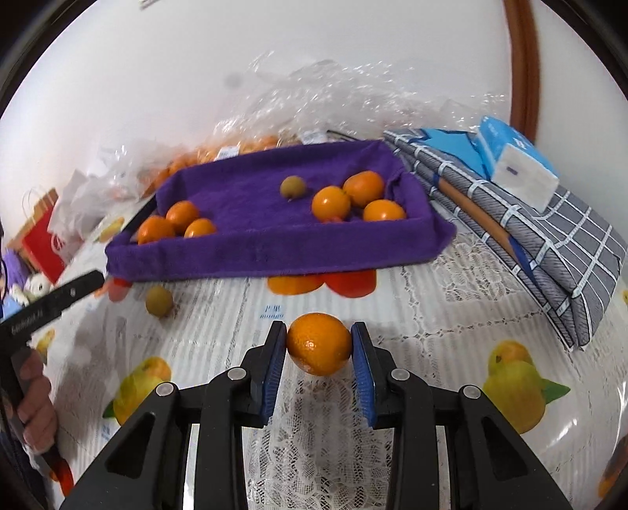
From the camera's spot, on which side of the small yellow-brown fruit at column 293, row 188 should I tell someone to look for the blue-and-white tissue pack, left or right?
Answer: Right.
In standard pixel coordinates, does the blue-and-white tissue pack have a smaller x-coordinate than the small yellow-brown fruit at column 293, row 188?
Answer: No.
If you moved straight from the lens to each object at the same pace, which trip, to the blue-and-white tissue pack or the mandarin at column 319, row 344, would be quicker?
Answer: The mandarin.
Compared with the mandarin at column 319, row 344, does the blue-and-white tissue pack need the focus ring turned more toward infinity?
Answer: Yes.
